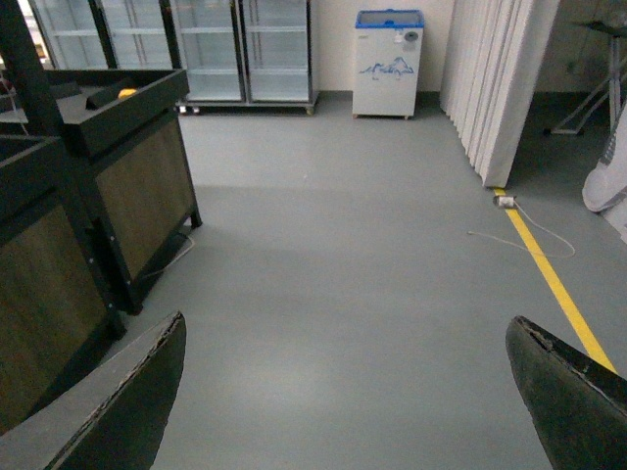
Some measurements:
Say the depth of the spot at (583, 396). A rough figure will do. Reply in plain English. Depth: 3 in.
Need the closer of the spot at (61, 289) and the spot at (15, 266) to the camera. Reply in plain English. I'd say the spot at (15, 266).
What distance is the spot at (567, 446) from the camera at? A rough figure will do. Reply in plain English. Roughly 3 in.
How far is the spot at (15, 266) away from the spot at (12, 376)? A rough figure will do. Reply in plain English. Just about 10 in.
